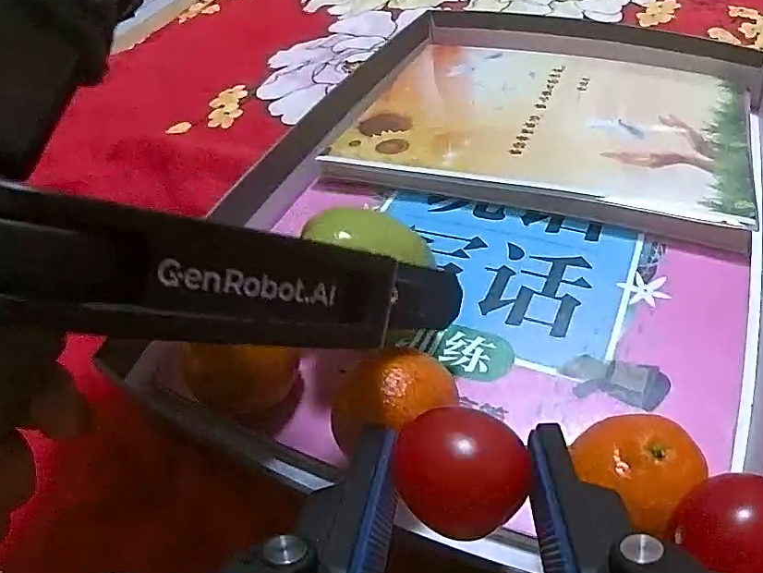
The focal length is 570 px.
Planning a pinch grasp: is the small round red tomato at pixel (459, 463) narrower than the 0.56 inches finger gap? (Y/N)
N.
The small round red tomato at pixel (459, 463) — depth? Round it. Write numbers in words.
Four inches.
